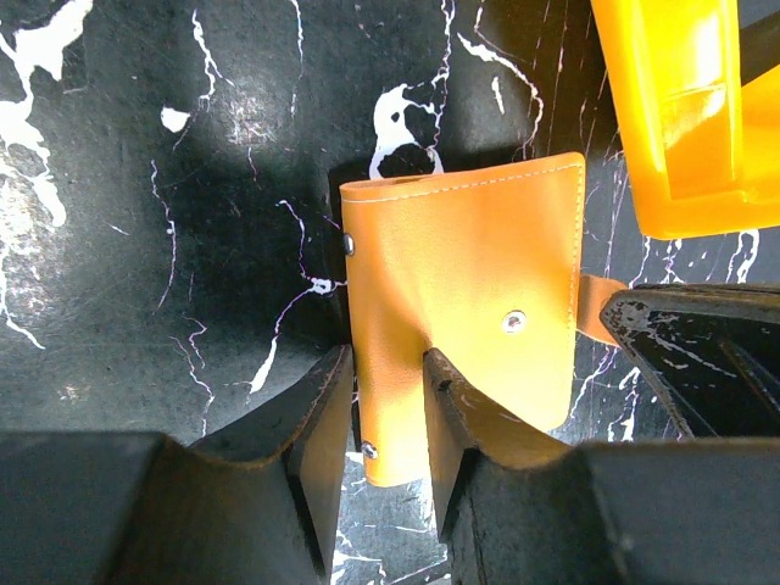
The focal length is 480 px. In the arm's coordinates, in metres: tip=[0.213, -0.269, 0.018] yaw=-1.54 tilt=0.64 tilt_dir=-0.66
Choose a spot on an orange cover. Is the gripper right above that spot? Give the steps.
Orange cover: pixel (458, 250)
Going straight down, the gripper lands at: (385, 358)
Error right in the picture ≈ 0.020 m
Error up in the picture ≈ 0.035 m
Picture right, in the arm's axes = (cos(yaw), sin(yaw)) = (cos(-1.54), sin(-1.54)) = (0.031, -1.000)
Picture up, in the arm's axes = (-sin(yaw), cos(yaw)) = (1.000, 0.031)
Move = error right × picture right + error up × picture up = 0.020 × (0.031, -1.000) + 0.035 × (1.000, 0.031) = (0.036, -0.019) m
Goal = tip + move = (0.213, -0.269) + (0.036, -0.019) = (0.249, -0.288) m
Distance to move = √(0.036² + (-0.019)²) = 0.041 m
Lined up (within 0.02 m)? 0.041 ≥ 0.02, so no
